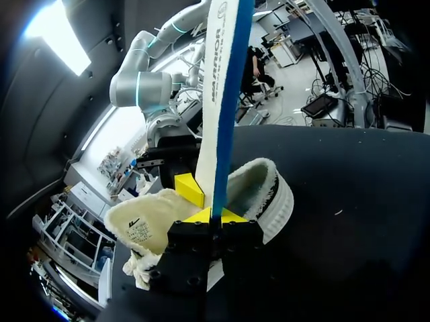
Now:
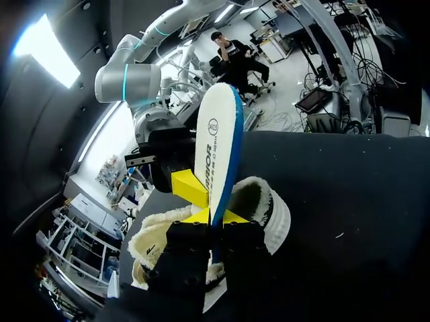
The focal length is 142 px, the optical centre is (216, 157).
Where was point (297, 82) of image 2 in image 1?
[305, 89]
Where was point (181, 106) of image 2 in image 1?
[188, 103]
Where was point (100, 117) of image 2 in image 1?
[107, 108]
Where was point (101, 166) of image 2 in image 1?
[104, 157]
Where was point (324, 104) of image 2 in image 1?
[329, 110]
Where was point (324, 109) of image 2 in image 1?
[328, 115]
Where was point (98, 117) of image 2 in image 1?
[105, 107]
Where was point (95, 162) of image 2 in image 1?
[98, 151]
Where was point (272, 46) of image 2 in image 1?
[282, 51]
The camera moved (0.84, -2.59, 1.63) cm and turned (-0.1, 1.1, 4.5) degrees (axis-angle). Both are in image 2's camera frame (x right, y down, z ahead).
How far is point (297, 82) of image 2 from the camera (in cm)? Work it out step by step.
Match in image 1: (305, 89)
Lens distortion: too large to triangulate
Estimated depth: about 174.3 cm
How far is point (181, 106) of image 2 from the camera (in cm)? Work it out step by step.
Match in image 1: (188, 103)
Lens distortion: small
Corrected for the turn = (188, 103) rotated by (0.1, -1.1, -4.5) degrees = (181, 105)
Disparity in y = 105 - 106 = -1 px, too small to triangulate
Estimated depth: about 396.5 cm
